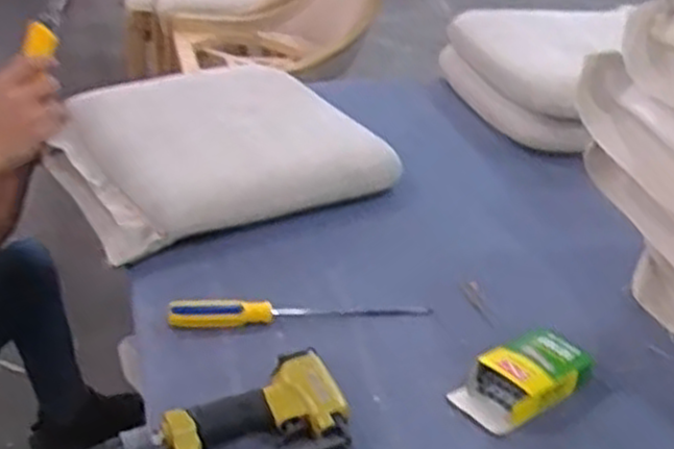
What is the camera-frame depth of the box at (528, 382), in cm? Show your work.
Edge pixels: (463, 414), (576, 345)
Actual size parallel to the image plane ≈ 14.0 cm
Apparent size = √((576 - 463)² + (414 - 345)²) = 132 px
Focal length ≈ 820 px
Distance from the camera = focal length · actual size / apparent size = 820 · 14.0 / 132 = 87.0 cm
